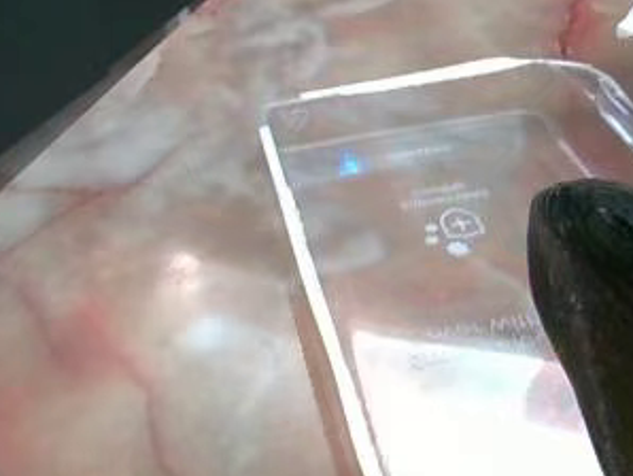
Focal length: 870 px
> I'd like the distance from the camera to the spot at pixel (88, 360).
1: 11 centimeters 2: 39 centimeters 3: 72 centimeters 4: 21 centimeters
4
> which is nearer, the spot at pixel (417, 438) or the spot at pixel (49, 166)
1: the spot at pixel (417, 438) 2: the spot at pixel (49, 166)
1
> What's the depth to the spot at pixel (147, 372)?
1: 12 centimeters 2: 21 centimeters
2
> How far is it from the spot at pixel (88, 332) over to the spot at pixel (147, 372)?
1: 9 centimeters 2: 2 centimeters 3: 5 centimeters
2
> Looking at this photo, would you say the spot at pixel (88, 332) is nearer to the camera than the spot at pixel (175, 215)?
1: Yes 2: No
1
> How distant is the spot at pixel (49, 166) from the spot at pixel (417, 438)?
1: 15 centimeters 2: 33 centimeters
1
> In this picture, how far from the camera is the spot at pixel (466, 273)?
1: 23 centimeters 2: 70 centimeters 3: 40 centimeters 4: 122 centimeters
1
